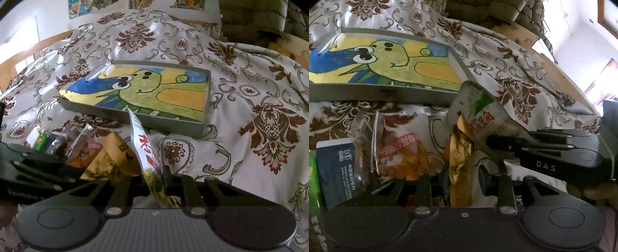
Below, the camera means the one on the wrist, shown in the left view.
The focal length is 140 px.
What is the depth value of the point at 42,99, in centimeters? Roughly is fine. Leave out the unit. 34
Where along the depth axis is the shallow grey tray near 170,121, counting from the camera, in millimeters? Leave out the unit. 241
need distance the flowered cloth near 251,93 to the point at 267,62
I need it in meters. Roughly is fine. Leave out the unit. 0.15
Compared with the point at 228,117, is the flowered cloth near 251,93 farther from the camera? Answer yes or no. yes
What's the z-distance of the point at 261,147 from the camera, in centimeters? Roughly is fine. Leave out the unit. 19
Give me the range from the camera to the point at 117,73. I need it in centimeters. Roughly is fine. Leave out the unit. 44
